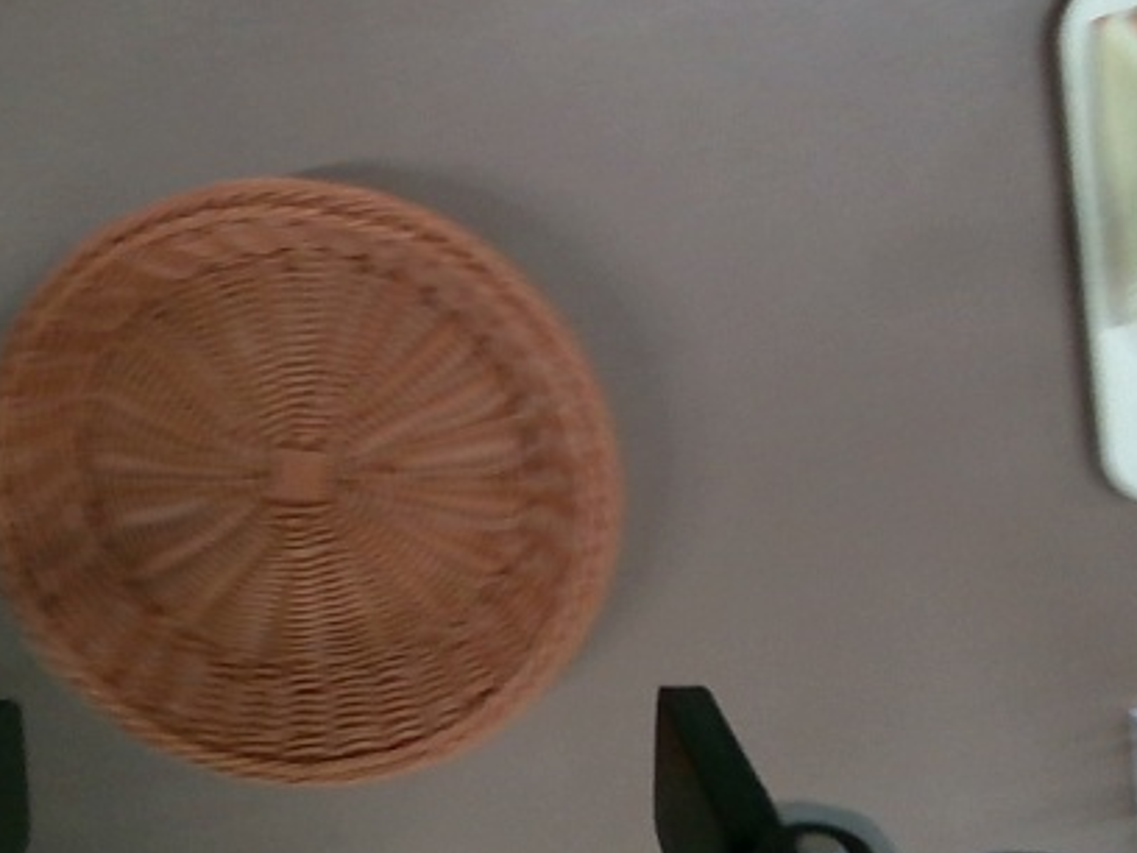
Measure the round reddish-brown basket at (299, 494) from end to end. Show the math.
True size ~ 29.0 cm
Opposite edges: (47, 282), (551, 679)
Size in pixels = sqrt((551 - 47)**2 + (679 - 282)**2) = 642 px
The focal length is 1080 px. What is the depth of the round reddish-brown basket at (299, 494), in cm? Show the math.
Distance = focal length * true size / size in pixels = 1080 * 29.0 / 642 = 48.8 cm
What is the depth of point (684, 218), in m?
0.51
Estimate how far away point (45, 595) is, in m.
0.51
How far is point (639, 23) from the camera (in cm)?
49.2
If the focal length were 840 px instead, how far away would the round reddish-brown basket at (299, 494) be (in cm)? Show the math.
Distance = focal length * true size / size in pixels = 840 * 29.0 / 642 = 37.9 cm
